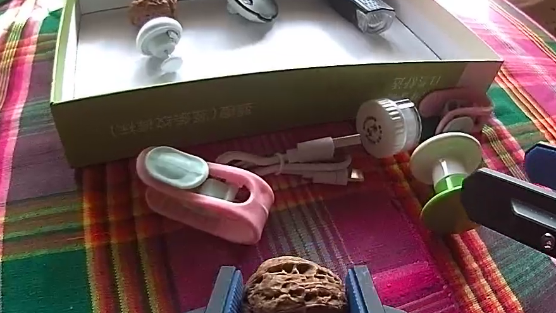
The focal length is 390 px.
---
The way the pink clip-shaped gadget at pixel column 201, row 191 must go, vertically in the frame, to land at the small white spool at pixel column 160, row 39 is up.
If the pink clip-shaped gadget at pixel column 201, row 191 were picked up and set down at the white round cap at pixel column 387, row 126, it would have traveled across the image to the right.
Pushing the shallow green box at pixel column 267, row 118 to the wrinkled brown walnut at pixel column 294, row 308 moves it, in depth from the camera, closer
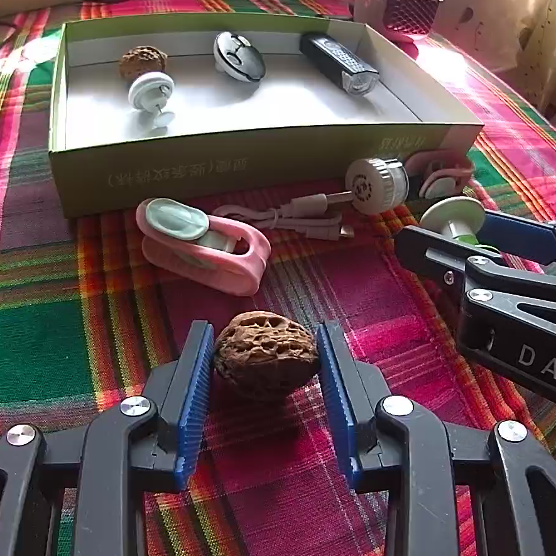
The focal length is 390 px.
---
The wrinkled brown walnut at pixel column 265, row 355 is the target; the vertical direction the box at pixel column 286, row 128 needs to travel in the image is down.
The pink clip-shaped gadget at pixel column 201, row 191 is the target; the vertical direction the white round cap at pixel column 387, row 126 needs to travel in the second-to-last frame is down.
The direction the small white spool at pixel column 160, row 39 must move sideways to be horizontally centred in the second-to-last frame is right.
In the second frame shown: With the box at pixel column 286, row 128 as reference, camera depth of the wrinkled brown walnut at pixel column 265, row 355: closer.
